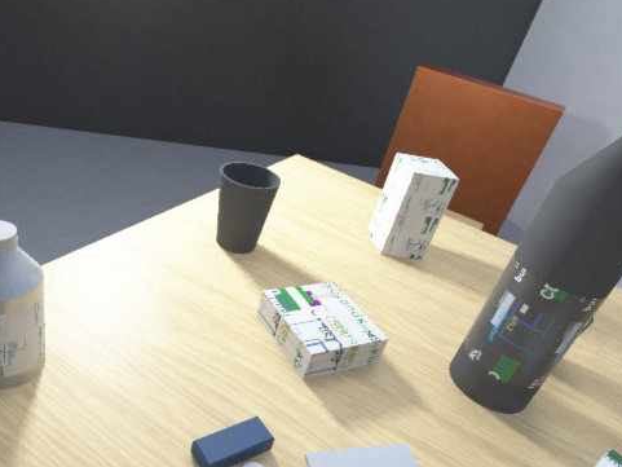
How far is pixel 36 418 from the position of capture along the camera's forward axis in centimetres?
38.5

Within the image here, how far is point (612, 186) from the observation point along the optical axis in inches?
18.09

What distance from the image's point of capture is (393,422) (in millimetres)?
501

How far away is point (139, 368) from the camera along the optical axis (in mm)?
465

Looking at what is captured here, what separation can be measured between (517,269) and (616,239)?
83mm

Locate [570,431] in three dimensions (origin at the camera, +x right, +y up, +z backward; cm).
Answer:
(27.1, -21.1, -56.5)

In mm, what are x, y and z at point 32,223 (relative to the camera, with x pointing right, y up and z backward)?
(-1123, 43, -1949)

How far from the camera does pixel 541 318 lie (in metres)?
0.506

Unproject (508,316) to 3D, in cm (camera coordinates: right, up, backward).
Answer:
(19.0, -8.3, -52.4)

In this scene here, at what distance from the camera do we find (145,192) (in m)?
2.435

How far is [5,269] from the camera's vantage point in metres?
0.363

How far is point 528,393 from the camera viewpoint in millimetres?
550

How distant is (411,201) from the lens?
0.767 m
